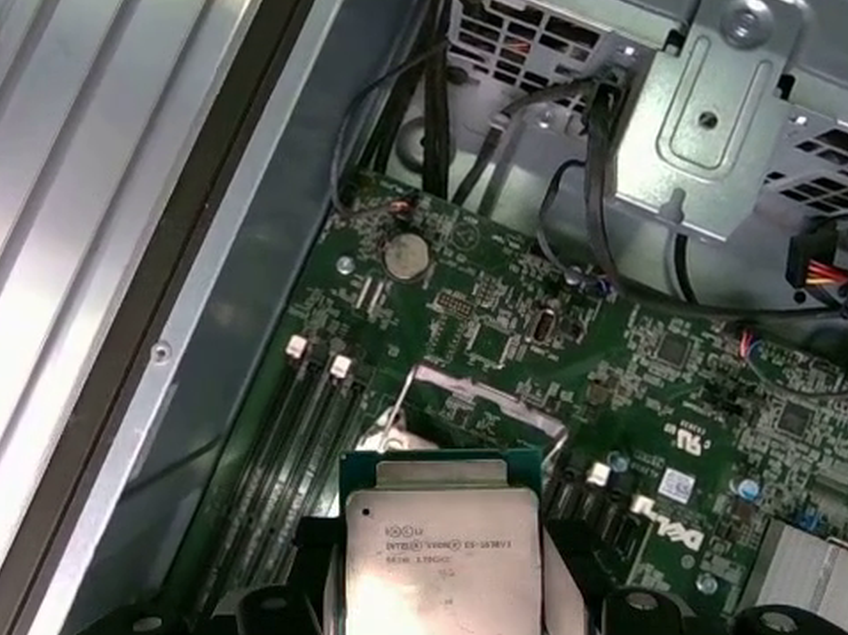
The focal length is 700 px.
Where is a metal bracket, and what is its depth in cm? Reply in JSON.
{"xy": [705, 119], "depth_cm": 23.4}
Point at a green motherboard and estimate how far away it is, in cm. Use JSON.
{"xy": [682, 456], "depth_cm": 30.0}
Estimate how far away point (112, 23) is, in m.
0.358
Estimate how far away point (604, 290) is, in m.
0.296
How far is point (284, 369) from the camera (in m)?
0.309
